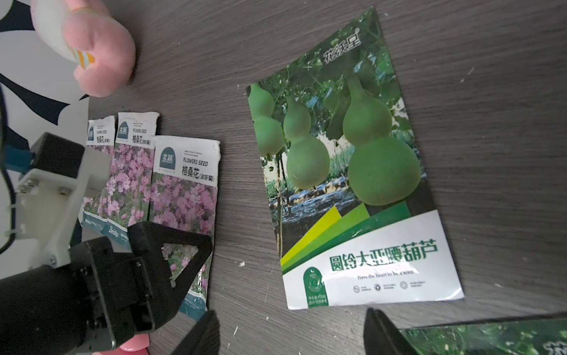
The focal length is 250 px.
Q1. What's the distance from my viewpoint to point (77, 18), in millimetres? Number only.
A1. 307

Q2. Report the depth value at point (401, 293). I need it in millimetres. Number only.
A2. 145

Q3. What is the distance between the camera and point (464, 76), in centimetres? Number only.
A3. 13.0

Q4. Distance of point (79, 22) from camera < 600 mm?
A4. yes

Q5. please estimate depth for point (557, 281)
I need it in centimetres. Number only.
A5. 10.6

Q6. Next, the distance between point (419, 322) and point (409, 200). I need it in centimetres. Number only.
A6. 6.4

